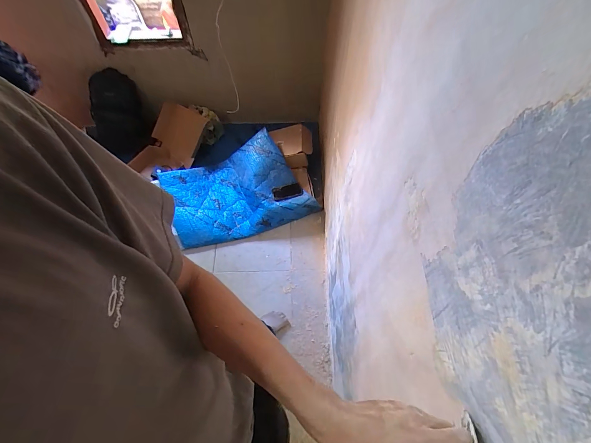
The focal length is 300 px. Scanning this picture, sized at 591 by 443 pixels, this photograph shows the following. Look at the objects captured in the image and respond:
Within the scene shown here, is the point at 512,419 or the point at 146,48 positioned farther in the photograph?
the point at 146,48

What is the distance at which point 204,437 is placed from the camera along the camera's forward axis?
35.6cm

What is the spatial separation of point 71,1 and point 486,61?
2034 mm

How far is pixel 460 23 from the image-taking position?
1.088 feet

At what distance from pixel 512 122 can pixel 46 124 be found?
1.182 feet

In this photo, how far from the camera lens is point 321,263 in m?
1.514

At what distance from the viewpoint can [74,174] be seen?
8.49 inches

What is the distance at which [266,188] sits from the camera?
161.8cm

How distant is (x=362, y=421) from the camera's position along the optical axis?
0.901 ft

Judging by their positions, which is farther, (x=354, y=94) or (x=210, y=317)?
(x=354, y=94)

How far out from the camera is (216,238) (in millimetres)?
1589

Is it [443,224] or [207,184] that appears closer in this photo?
[443,224]

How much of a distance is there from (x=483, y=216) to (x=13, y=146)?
376 mm

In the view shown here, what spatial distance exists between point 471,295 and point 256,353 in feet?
0.767

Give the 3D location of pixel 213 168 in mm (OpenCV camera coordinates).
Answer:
(-496, -318, 1783)

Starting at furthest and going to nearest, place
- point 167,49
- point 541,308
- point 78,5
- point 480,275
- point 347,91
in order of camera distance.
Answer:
point 167,49 → point 78,5 → point 347,91 → point 480,275 → point 541,308

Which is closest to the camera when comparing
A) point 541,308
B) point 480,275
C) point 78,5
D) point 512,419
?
point 541,308

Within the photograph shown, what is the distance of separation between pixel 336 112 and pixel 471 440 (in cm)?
140.8

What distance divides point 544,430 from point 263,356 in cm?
24.0

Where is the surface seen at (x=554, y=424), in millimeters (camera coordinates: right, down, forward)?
(181, 143, 208)

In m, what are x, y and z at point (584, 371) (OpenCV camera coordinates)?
(0.182, 0.095, 0.187)

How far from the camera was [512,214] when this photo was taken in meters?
0.249

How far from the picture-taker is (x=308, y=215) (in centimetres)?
160.8
